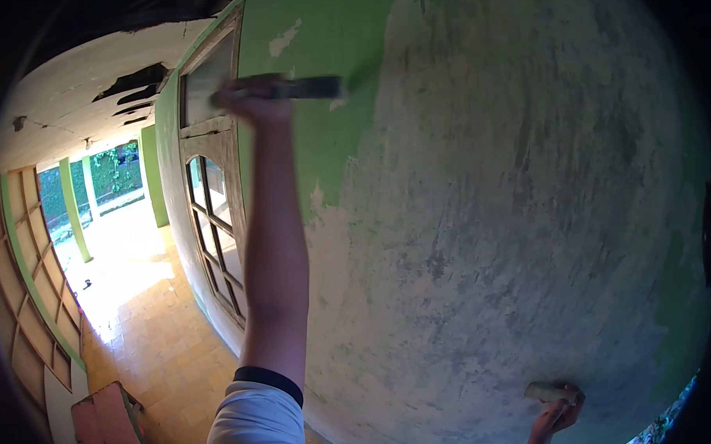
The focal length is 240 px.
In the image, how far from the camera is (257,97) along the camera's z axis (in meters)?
0.279

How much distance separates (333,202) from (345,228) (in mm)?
48

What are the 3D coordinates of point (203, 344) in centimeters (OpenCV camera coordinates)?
(-154.4, 121.1, 183.9)

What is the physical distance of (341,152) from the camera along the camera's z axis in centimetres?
35.9

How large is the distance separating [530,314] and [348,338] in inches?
15.57

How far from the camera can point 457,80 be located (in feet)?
0.736

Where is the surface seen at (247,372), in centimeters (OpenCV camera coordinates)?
(-12.1, 16.5, 20.9)

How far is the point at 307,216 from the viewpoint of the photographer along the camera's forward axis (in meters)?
0.456

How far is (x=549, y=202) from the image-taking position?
202mm

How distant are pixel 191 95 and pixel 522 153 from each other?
1.216m

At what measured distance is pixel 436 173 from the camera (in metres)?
0.280

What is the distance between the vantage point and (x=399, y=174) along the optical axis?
0.312 m

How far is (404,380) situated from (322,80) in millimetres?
595

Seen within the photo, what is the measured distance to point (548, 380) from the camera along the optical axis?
0.747ft

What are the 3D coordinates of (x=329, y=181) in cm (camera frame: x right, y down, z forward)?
(-4.3, -6.7, 39.3)

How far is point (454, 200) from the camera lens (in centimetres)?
27.5

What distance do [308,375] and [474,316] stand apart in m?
0.744
